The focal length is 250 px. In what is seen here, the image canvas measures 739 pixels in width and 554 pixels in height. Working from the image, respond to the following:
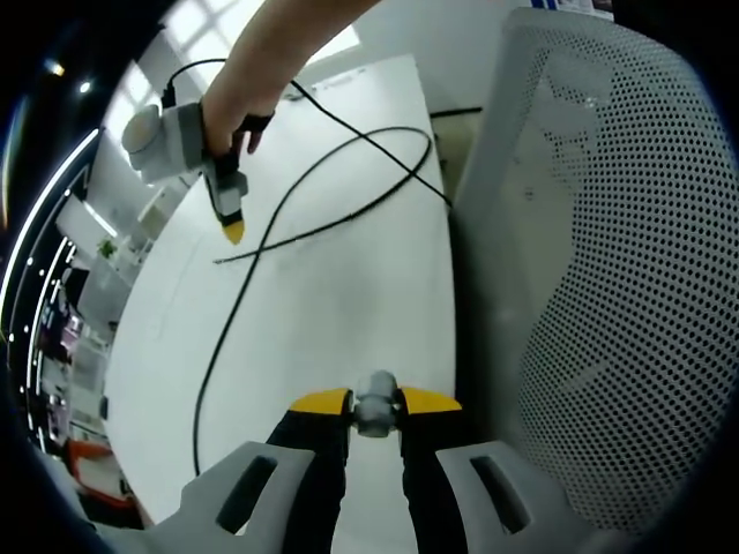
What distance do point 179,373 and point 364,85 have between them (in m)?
1.121

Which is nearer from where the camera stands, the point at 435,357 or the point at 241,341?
the point at 435,357

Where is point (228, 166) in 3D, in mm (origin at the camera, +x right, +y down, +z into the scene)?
(-134, -104, 179)

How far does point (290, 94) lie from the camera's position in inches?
43.98

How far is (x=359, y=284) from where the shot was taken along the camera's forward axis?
0.851 ft

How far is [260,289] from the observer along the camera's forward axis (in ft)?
1.027

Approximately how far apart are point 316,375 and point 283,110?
56.91 inches

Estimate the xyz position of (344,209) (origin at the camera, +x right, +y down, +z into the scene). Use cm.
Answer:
(-4.1, -10.1, 33.7)

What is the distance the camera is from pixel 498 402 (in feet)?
0.530

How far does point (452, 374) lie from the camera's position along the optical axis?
0.181 metres

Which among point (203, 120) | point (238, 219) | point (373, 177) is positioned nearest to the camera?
point (203, 120)

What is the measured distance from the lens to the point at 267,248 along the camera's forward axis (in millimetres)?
356

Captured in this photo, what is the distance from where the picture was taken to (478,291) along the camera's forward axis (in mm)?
218

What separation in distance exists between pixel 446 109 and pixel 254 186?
2.175 m

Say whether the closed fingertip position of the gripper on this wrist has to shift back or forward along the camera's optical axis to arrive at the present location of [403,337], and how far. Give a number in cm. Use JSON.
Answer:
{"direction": "forward", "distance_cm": 9.7}

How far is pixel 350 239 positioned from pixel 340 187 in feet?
0.413

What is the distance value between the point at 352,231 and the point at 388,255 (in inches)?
2.68

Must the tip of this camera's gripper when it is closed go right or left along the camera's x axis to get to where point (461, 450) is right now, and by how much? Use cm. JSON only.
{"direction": "right", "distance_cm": 2.2}

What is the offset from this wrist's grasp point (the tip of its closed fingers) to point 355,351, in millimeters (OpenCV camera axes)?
(-21, 8, 106)

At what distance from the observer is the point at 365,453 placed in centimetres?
16.7

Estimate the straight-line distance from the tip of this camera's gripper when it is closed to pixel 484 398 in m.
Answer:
0.111

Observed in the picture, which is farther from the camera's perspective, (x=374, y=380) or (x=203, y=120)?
(x=203, y=120)

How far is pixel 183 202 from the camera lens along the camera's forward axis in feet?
2.869

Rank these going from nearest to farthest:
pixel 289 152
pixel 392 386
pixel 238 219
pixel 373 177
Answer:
1. pixel 392 386
2. pixel 238 219
3. pixel 373 177
4. pixel 289 152

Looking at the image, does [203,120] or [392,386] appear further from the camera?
[203,120]

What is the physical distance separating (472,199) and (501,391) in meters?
0.186

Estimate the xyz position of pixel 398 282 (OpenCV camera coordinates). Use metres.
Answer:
(0.026, 0.002, 0.244)
